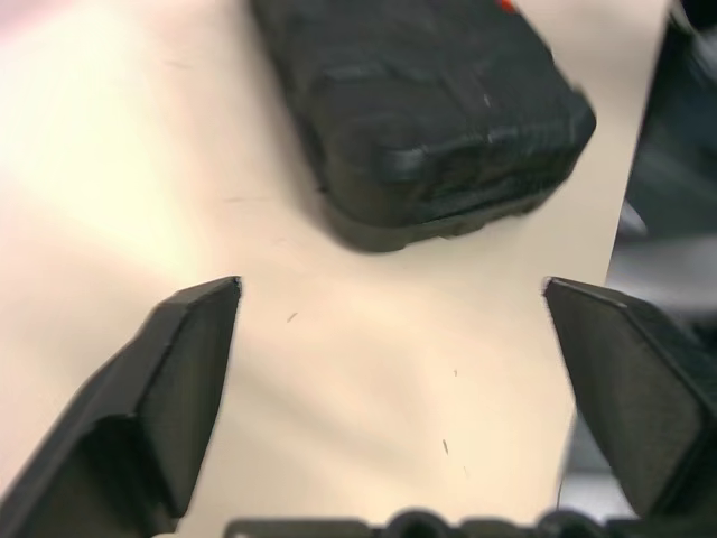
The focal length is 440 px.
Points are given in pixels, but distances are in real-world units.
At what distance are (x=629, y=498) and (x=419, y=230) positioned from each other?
128 mm

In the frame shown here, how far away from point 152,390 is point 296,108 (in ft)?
0.538

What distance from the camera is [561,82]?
19.6 centimetres

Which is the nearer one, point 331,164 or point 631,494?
point 631,494

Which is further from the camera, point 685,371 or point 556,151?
point 556,151

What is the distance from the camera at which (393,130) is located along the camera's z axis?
0.163m

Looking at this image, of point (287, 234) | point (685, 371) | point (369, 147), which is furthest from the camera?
point (287, 234)

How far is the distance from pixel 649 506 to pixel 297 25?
0.695 ft

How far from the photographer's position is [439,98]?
0.177 m

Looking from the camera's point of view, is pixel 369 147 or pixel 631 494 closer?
pixel 631 494

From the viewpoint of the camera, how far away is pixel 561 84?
0.641ft

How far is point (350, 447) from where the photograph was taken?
0.490 feet

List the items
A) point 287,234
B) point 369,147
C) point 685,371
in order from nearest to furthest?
point 685,371, point 369,147, point 287,234

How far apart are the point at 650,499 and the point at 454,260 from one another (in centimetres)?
14.2

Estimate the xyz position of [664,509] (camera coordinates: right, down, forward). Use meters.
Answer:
(0.044, 0.035, 0.064)

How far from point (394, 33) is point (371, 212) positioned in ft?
0.289

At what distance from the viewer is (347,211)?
180 mm

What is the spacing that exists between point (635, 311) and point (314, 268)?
0.133m

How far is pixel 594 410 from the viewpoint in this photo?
8.1 cm

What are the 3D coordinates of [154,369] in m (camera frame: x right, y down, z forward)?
(-0.029, 0.014, 0.062)

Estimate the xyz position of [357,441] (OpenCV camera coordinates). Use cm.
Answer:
(0.0, 5.8, 15.2)

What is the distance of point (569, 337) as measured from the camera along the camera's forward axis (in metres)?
0.091

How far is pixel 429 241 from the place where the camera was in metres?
0.205
